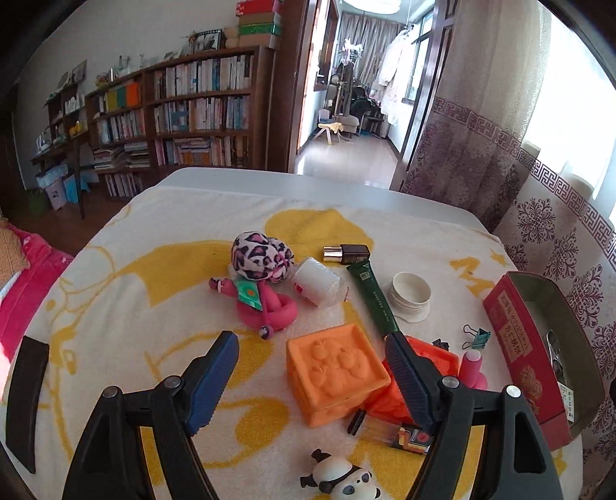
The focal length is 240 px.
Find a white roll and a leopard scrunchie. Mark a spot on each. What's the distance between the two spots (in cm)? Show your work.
White roll: pixel (318, 287), depth ≈ 21.7 cm
Leopard scrunchie: pixel (259, 256), depth ≈ 19.1 cm
Gap across the image ≈ 5.6 cm
Depth gap = 21.7 - 19.1 = 2.6 cm
Distance = √(gap across the image² + depth gap²) = √(5.6² + 2.6²) = 6.2 cm
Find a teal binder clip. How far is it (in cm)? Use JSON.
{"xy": [477, 337], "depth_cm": 20.9}
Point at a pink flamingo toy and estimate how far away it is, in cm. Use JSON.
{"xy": [266, 304], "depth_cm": 20.7}
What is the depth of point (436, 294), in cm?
27.5
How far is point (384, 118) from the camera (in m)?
3.378
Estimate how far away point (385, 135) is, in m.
3.782
